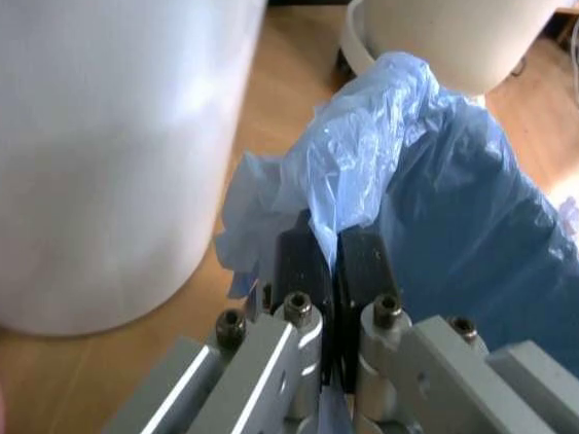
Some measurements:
How far does the camera sit from the spot at pixel (138, 236)?
(A) 312 millimeters (B) 216 millimeters (C) 104 millimeters (D) 150 millimeters
(A)
between the spot at pixel (426, 134) and the light-blue bag seen at (365, 159) which is further from camera
(A) the light-blue bag seen at (365, 159) (B) the spot at pixel (426, 134)
(B)
Judging by depth only, is the spot at pixel (570, 51) nearer to the viewer than the spot at pixel (102, 313)?
(A) Yes (B) No
(B)
How long would a straight line from the light-blue bag seen at (365, 159) to the spot at pixel (102, 313) be?
(A) 89 millimeters (B) 46 millimeters (C) 174 millimeters (D) 338 millimeters
(D)
Order the spot at pixel (115, 315) and the spot at pixel (251, 105) by distance to the camera: which is closest?
(A) the spot at pixel (251, 105) (B) the spot at pixel (115, 315)
(B)
Distance of the spot at pixel (571, 353) from camera < 400 millimeters?
(A) No (B) Yes
(B)
I want to know how far the spot at pixel (251, 105) is from the spot at pixel (571, 353).
(A) 172 millimeters (B) 321 millimeters (C) 598 millimeters
(C)
